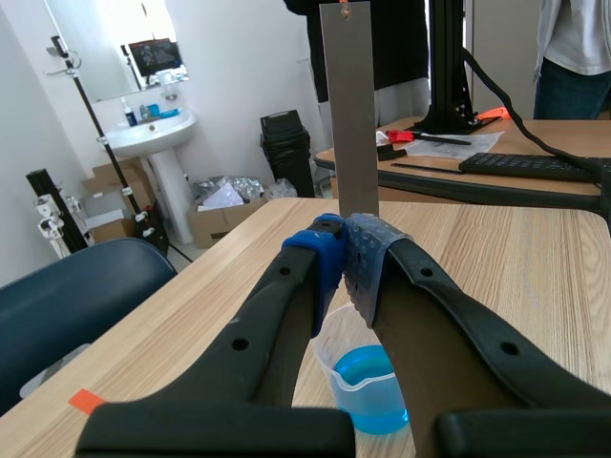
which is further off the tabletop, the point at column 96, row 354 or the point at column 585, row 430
the point at column 585, row 430
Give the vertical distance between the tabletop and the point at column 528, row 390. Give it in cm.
roughly 25.7 cm
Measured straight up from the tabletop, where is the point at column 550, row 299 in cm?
roughly 0.0 cm
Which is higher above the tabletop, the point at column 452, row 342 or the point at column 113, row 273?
the point at column 452, row 342
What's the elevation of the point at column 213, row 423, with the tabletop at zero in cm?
roughly 27.2 cm
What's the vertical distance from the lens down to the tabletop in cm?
roughly 31.3 cm
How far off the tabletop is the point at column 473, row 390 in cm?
roughly 24.8 cm
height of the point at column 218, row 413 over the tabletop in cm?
roughly 27.2 cm
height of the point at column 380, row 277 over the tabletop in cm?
roughly 24.7 cm
